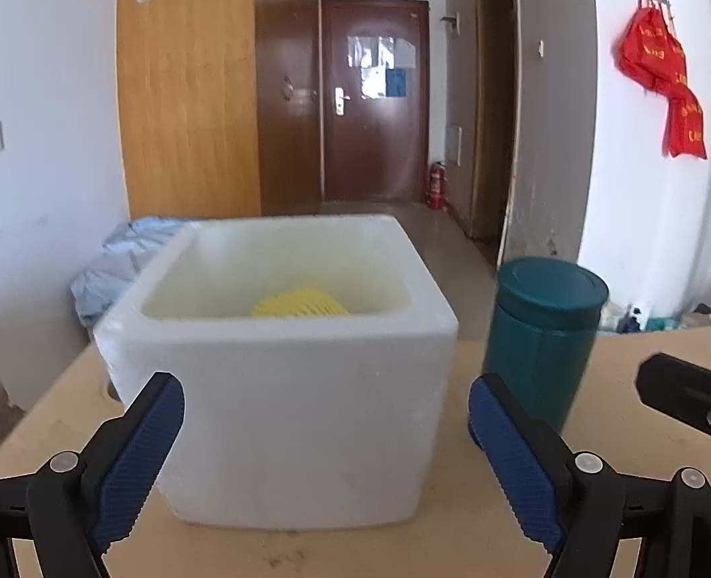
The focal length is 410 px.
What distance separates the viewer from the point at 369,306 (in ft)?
1.06

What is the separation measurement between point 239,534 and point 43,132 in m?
1.26

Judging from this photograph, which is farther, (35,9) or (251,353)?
(35,9)

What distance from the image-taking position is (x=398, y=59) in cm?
337.2

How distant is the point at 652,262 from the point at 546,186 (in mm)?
615

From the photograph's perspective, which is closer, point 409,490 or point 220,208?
point 409,490

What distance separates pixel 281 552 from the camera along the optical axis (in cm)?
22.3

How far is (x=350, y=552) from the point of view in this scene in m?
0.23

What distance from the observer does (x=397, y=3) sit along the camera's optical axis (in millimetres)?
3128

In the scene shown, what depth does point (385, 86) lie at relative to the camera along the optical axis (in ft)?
11.43

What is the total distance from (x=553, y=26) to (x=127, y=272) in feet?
6.50

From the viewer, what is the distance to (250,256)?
0.32 metres

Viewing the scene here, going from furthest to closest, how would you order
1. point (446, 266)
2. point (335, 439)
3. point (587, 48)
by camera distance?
point (446, 266), point (587, 48), point (335, 439)

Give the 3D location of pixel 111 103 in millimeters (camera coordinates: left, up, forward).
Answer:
(928, 706, 1251)

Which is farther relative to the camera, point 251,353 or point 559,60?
point 559,60

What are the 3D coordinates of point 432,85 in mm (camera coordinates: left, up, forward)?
(-756, 1893, 3470)

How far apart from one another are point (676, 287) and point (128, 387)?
2128 mm

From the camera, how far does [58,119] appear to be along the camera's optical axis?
0.97 metres

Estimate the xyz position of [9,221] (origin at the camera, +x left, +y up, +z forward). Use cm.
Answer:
(94.4, 17.2, 81.9)

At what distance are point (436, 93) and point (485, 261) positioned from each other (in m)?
1.88

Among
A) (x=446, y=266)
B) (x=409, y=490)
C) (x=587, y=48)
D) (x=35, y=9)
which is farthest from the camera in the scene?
(x=446, y=266)

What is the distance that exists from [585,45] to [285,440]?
169.1 cm

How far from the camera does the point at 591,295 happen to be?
0.24 m
